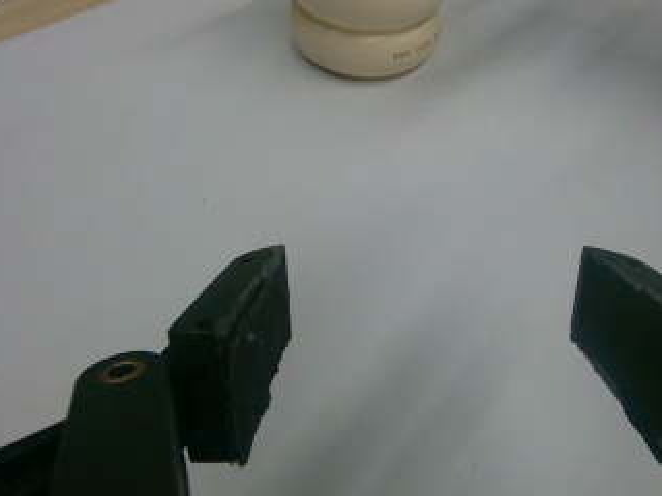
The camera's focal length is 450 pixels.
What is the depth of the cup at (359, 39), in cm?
29.2
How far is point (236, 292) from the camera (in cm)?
7.8
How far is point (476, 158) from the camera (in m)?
0.27
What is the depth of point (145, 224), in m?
0.22
